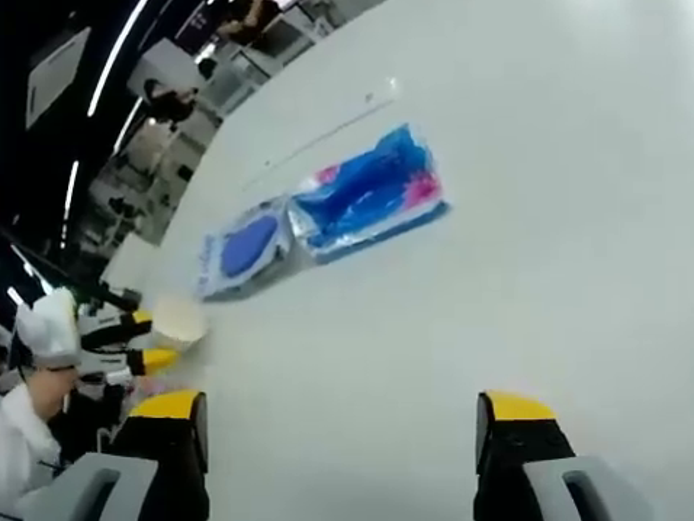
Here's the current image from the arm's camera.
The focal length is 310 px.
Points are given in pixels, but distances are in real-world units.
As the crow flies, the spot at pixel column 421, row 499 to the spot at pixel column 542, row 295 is 5.1 inches.
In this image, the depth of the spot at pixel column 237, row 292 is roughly 13.6 inches.
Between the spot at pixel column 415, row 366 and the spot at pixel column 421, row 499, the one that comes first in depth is the spot at pixel column 421, row 499.
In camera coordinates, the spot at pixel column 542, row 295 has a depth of 5.6 inches.
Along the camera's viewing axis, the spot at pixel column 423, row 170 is 9.2 inches out.
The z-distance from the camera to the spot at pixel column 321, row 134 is 15.6 inches.
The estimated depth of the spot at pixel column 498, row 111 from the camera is 8.6 inches.
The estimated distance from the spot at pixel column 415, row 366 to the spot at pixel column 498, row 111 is 8.5 inches.
